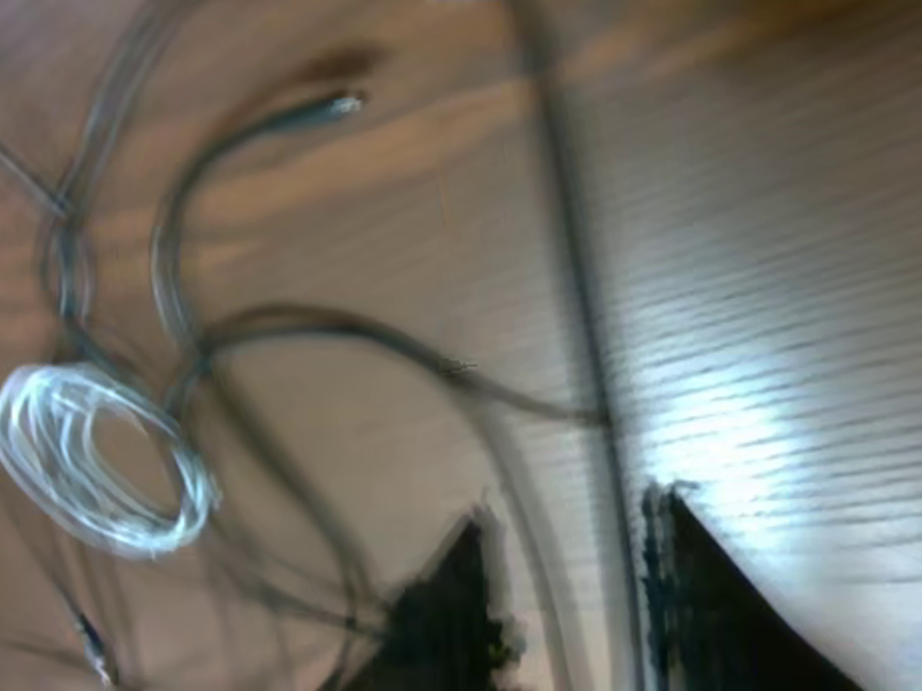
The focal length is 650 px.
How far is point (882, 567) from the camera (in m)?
0.20
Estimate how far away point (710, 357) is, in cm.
18.8
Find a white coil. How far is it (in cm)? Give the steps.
Position in the image: (55, 401)
Endpoints: (8, 381), (195, 538)
Apparent span = √((195 − 8)² + (538 − 381)²) = 244 px
True span ≈ 11.8 cm
Depth = focal length × true span ÷ apparent span = 650 × 11.8 ÷ 244 = 31.4 cm
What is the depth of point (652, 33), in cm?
15.9
